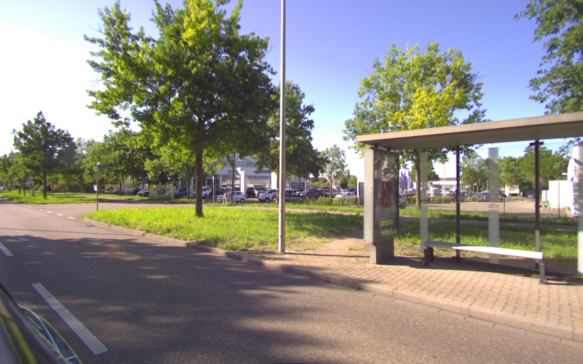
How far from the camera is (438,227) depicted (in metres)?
10.3

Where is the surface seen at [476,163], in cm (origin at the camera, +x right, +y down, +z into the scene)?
(3288, -286, 5245)

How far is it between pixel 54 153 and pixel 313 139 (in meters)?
34.6

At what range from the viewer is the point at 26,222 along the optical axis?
14.1 meters

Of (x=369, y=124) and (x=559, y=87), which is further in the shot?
(x=369, y=124)

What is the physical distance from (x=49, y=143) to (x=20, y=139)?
128 inches

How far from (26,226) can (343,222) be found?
1334 cm

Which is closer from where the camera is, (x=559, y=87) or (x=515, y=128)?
(x=515, y=128)

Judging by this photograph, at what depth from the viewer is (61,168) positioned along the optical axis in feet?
125

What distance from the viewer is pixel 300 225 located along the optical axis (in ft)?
37.3

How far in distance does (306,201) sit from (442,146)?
2336cm

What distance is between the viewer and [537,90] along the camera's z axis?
23.8ft

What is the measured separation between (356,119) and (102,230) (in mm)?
14224

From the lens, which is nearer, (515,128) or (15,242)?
(515,128)

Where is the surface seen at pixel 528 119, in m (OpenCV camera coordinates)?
(3.38, -0.84, 4.25)

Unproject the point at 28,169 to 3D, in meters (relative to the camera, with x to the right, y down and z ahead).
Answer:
(-32.70, -1.47, 38.38)

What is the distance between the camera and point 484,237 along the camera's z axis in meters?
8.98

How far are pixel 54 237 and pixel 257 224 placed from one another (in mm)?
6549

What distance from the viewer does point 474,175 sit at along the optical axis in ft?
165

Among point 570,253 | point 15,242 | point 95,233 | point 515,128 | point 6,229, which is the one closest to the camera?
point 515,128

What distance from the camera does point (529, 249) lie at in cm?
680

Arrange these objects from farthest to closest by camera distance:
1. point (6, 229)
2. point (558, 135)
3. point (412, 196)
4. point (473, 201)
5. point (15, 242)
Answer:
point (473, 201), point (412, 196), point (6, 229), point (15, 242), point (558, 135)

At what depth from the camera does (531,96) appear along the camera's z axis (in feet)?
23.2
